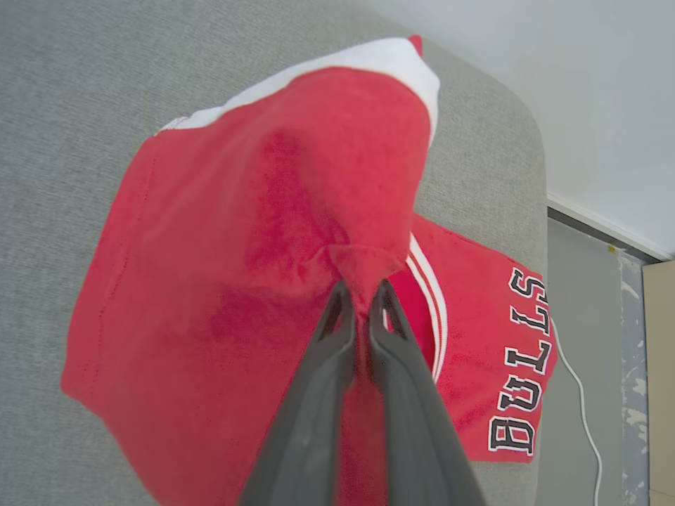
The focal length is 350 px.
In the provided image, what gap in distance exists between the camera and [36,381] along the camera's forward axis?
18.4 centimetres

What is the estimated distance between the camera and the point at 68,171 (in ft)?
0.680

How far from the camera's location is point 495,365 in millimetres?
261

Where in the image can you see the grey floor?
[582, 281]

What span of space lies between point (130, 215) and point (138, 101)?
7.7 centimetres

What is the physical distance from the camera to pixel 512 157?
364 millimetres

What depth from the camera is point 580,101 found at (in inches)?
19.79

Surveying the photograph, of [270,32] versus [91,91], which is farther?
[270,32]

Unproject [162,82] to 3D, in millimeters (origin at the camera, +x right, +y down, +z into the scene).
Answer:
(-111, -108, 238)

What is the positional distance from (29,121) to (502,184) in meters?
0.367

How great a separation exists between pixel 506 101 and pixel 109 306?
16.72 inches

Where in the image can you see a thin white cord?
[583,410]

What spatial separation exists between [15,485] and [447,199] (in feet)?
1.114

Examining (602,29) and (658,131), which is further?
(658,131)

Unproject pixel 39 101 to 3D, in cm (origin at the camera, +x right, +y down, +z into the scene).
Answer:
(-16.7, -8.5, 21.1)

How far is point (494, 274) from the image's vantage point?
28.4 cm

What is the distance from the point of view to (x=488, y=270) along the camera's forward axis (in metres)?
0.283

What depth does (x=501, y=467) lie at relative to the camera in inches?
10.13

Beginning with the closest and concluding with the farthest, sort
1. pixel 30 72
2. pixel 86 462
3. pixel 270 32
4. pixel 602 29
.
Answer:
pixel 86 462 < pixel 30 72 < pixel 270 32 < pixel 602 29
